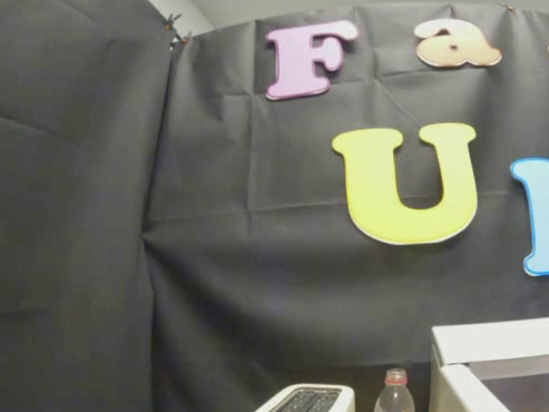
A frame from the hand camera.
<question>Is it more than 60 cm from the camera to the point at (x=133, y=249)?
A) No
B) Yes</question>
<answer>B) Yes</answer>
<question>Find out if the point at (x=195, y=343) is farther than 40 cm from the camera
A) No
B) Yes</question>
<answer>B) Yes</answer>
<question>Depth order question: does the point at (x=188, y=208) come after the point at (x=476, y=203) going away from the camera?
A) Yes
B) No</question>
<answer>A) Yes</answer>
